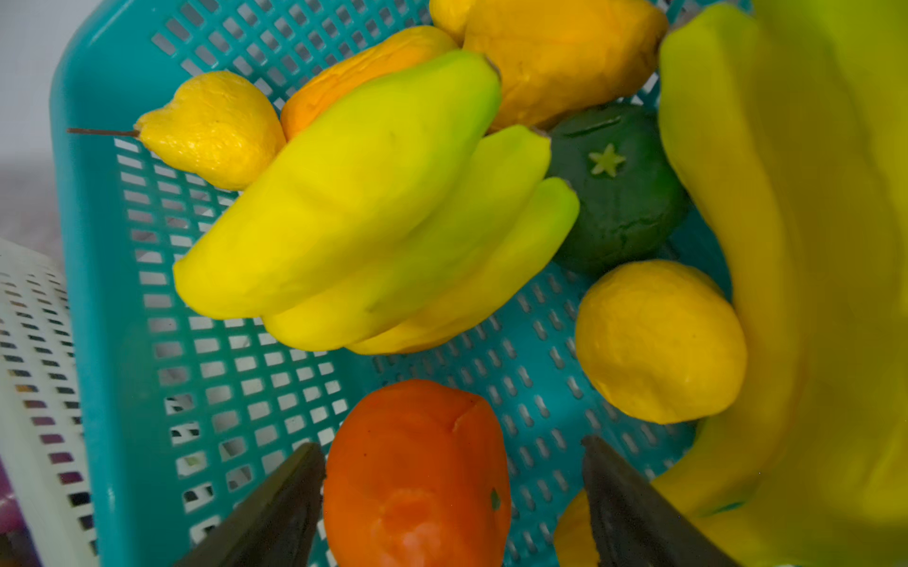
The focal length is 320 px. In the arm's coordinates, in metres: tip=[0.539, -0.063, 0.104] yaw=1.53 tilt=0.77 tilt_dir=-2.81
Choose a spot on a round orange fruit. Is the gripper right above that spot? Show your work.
Round orange fruit: at (417, 466)
Where the gripper would land: (455, 447)
Error right in the image ≈ -0.010 m
Error up in the image ≈ -0.004 m
Image right, in the arm's axes = (cos(yaw), sin(yaw)) = (cos(1.53), sin(1.53)) = (0.041, 0.999)
Image up, in the arm's axes = (-sin(yaw), cos(yaw)) = (-0.999, 0.041)
Move = error right * image right + error up * image up = -0.010 * (0.041, 0.999) + (-0.004) * (-0.999, 0.041) = (0.004, -0.010) m
New position = tip + move = (0.539, -0.063) + (0.004, -0.010) = (0.543, -0.073) m
Distance to move = sqrt(0.004^2 + (-0.010)^2) = 0.011 m
Lined up (within 0.02 m)? 0.011 < 0.02, so yes
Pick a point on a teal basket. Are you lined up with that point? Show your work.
Teal basket: at (98, 246)
Where the gripper would land: (455, 447)
Error right in the image ≈ -0.129 m
Error up in the image ≈ 0.065 m
Image right, in the arm's axes = (cos(yaw), sin(yaw)) = (cos(1.53), sin(1.53)) = (0.041, 0.999)
Image up, in the arm's axes = (-sin(yaw), cos(yaw)) = (-0.999, 0.041)
Move = error right * image right + error up * image up = -0.129 * (0.041, 0.999) + 0.065 * (-0.999, 0.041) = (-0.070, -0.126) m
New position = tip + move = (0.539, -0.063) + (-0.070, -0.126) = (0.469, -0.189) m
Distance to move = sqrt((-0.070)^2 + (-0.126)^2) = 0.144 m
Lined up (within 0.02 m)? 0.144 >= 0.02, so no
